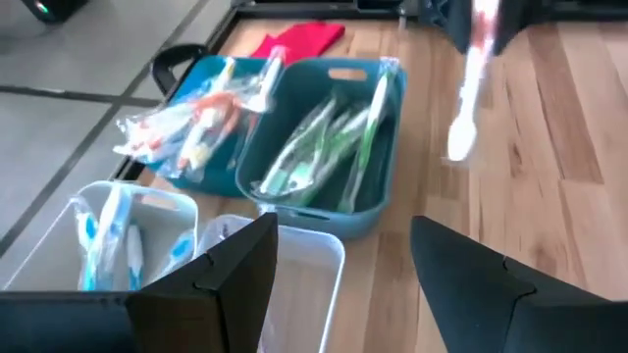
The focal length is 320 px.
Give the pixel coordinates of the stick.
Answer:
[470,93]

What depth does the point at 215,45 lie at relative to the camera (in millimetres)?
549

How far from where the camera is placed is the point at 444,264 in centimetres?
8.2

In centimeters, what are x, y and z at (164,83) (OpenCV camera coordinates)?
(-25.5, -16.1, 53.1)

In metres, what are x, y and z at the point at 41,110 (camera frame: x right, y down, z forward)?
(-1.733, -0.436, 1.987)

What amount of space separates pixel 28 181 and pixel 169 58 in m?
1.697

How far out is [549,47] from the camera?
467mm

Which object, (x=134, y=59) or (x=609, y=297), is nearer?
(x=609, y=297)

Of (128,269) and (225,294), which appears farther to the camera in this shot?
(128,269)

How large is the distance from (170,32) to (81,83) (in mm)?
702

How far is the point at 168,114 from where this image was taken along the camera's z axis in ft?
1.139

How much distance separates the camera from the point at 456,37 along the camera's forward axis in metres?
0.184

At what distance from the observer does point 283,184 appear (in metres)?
0.289

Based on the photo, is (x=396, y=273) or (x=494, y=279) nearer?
(x=494, y=279)

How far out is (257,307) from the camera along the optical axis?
0.272 feet

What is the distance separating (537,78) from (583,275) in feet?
0.908

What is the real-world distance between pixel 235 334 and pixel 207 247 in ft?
0.750

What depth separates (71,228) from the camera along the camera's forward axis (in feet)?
0.975
